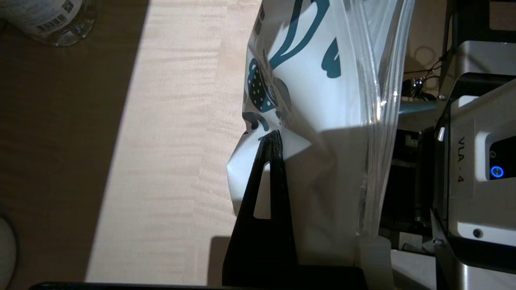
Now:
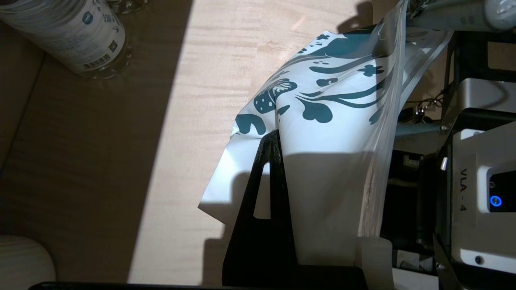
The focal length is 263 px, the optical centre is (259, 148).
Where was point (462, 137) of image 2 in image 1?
[460, 104]
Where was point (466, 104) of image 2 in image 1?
[464, 70]
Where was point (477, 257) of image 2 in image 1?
[475, 231]
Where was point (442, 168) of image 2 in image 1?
[440, 139]
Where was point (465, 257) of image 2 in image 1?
[463, 231]
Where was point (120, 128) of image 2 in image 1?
[83, 96]
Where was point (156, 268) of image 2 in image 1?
[121, 239]
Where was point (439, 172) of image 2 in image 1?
[437, 144]
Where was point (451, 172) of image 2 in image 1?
[449, 143]
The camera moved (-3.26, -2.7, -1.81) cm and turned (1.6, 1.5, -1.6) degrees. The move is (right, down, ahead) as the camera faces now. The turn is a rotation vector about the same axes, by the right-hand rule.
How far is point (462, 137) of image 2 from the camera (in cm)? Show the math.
Match in image 1: (460, 104)
Lens distortion: small
Without the rotation = (460, 104) rotated by (-1.6, -1.5, 1.6) degrees = (450, 118)
Parallax in y = 118 - 137 = -19 px
Pixels from centre = 118 - 148 = -30 px
Depth = (focal length × move down - pixels from centre × move ahead) / parallax = (263 × (-2.7) - (-30) × (-1.81)) / (-19) = (-710.1 - 54.3) / (-19) = -764.4 / (-19) = 40.2 cm
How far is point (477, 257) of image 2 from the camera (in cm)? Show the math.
Match in image 1: (475, 231)
Lens distortion: small
Without the rotation = (475, 231) rotated by (-1.6, -1.5, 1.6) degrees = (463, 243)
Parallax in x = 463 - 477 = -14 px
Pixels from centre = 463 - 259 = 204 px
Depth = (focal length × move right - pixels from centre × move ahead) / parallax = (263 × (-3.26) - 204 × (-1.81)) / (-14) = (-857.38 - (-369.24)) / (-14) = -488.14 / (-14) = 34.9 cm
